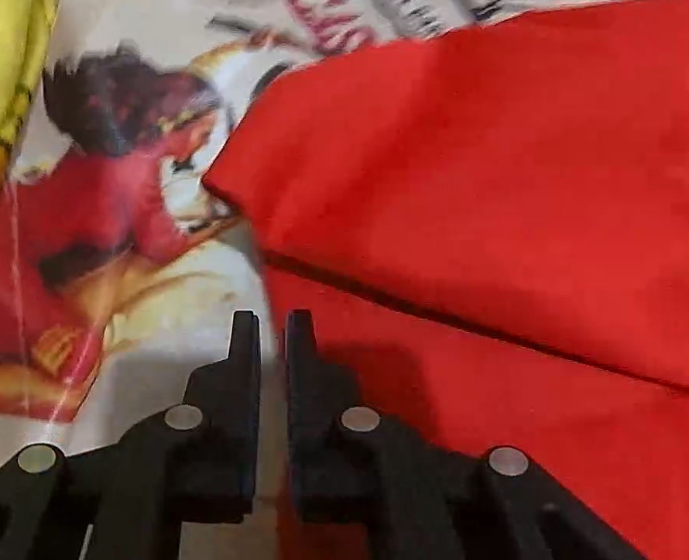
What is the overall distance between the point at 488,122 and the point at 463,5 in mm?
150

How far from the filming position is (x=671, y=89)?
13.0cm

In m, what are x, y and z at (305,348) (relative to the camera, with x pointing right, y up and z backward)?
(-0.008, -0.015, -0.105)

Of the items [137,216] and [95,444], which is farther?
[137,216]

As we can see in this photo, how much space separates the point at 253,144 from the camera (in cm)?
14.4

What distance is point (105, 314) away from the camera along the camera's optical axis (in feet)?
0.540

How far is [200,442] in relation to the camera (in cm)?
7.8

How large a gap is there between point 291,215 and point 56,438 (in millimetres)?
116

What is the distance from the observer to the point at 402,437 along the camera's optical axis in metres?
0.078

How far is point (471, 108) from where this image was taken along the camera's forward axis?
0.142 metres

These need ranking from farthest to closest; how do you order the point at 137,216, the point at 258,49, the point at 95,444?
the point at 258,49
the point at 137,216
the point at 95,444

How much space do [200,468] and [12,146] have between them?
13.7cm

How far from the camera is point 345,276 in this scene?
13.1 cm

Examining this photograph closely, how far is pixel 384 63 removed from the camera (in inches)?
6.28

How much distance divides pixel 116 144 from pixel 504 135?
157 mm

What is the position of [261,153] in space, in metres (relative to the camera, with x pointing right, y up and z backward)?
(-0.026, 0.039, -0.143)

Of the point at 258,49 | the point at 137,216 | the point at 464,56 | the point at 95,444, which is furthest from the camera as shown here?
the point at 258,49

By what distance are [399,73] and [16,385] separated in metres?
0.177

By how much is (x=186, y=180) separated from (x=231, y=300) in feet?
0.202

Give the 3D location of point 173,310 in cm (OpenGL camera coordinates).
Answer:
(-5.7, -1.1, -15.3)

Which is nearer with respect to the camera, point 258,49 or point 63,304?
point 63,304

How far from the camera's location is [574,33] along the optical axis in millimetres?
143
